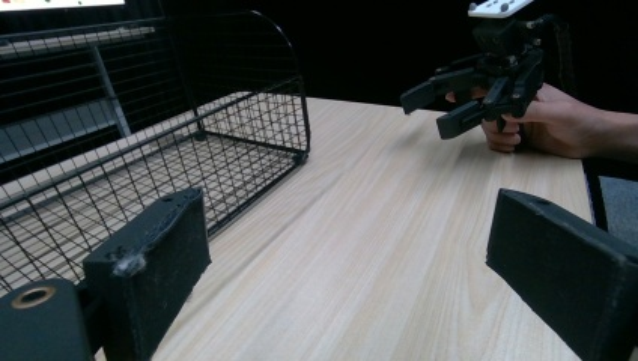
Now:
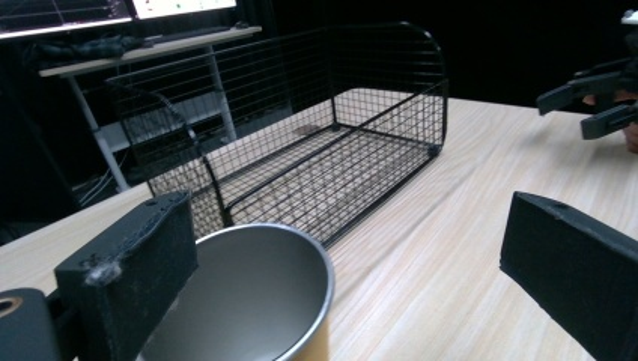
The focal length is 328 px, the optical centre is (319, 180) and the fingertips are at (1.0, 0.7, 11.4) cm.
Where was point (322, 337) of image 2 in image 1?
out of view
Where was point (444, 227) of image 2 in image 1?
[297, 245]
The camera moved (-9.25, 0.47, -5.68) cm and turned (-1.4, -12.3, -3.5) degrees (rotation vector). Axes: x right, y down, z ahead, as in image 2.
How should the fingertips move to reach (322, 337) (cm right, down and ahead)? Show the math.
Match in image 1: out of view, so can't triangulate
Depth by eye ≈ 12.6 cm
Right of the camera = (x - centre x) × depth / focal length = (322 - 319) × 12.6 / 328 = 0.1 cm
Down from the camera = (y - centre y) × depth / focal length = (337 - 180) × 12.6 / 328 = 6.0 cm
From the fingertips = (right, down, depth) - fingertips = (0.1, 6.0, 12.6) - (1.0, 0.7, 11.4) = (-0.9, 5.3, 1.2) cm
Between the fingers? no
